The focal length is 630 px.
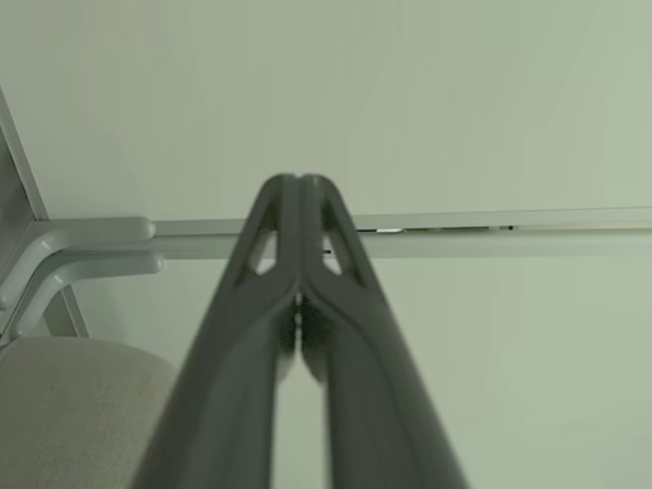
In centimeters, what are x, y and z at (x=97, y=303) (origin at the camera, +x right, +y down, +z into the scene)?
(-36.6, 9.4, 99.5)

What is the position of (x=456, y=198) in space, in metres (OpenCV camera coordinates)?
(0.179, -0.066, 0.871)

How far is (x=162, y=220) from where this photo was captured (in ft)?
2.931

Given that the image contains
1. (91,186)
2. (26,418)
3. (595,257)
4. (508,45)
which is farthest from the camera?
(595,257)

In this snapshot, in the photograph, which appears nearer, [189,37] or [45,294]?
[189,37]

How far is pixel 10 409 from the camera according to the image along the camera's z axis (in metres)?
0.664

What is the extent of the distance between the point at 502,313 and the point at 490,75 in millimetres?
415

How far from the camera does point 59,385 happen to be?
693 millimetres

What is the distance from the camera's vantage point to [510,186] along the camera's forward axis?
86.1 cm

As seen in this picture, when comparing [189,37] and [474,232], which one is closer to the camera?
[189,37]

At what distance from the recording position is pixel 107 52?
720mm

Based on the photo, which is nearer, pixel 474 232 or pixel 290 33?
pixel 290 33

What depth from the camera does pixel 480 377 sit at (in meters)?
1.117

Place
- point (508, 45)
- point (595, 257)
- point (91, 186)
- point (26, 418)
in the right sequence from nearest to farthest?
point (26, 418), point (508, 45), point (91, 186), point (595, 257)

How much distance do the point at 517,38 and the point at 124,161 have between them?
1.723ft

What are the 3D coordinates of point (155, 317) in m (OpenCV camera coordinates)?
(-0.276, 0.117, 1.019)

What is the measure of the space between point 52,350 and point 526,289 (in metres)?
0.676

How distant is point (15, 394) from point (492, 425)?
839 millimetres

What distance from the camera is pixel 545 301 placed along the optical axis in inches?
39.43

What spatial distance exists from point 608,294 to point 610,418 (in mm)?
317

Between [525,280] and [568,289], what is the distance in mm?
69

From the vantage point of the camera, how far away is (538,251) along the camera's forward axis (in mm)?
936

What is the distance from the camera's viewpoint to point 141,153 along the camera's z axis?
0.816m
